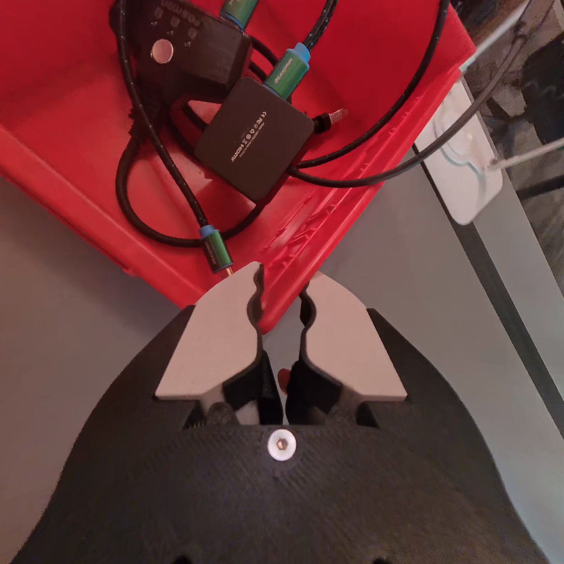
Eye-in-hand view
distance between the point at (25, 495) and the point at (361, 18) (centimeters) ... 41
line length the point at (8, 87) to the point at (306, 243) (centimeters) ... 20
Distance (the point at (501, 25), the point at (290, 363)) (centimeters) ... 44
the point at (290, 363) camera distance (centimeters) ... 21
